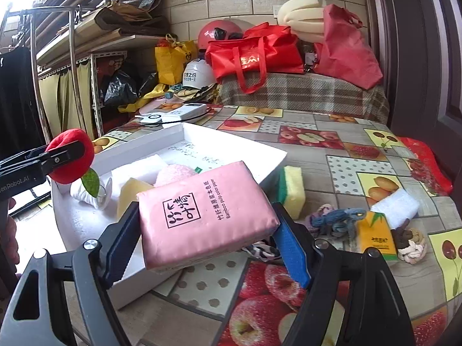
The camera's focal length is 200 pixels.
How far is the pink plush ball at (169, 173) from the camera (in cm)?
25.9
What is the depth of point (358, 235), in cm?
14.2
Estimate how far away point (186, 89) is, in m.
0.967
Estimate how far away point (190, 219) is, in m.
0.095
